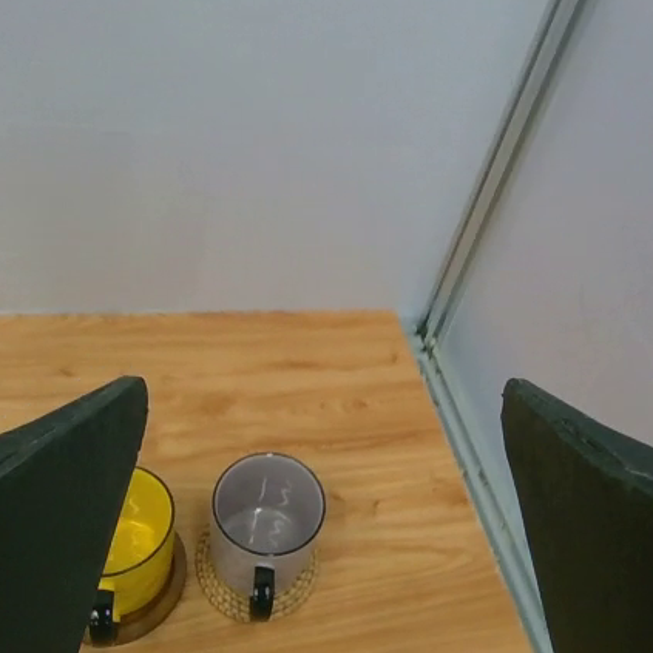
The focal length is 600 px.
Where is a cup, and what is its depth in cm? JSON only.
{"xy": [267, 497], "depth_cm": 51.2}
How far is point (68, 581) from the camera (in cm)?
10.9
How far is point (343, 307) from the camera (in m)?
0.79
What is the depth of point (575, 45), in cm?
55.4
